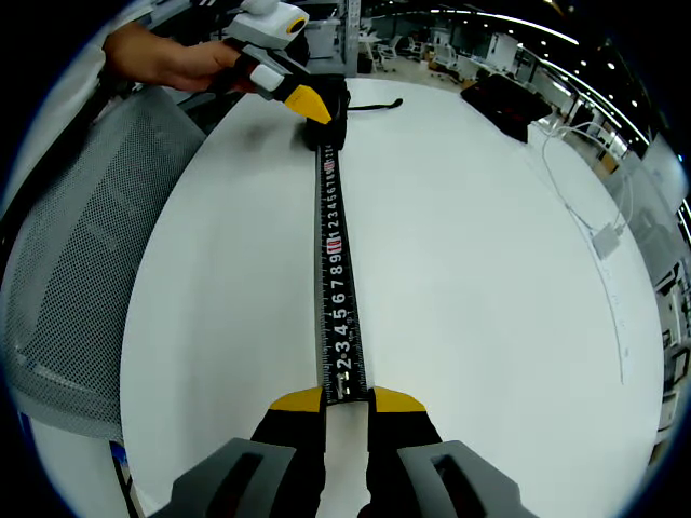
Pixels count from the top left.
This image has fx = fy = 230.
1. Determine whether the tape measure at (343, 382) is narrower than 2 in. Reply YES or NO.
YES
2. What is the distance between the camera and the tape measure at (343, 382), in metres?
0.110 m
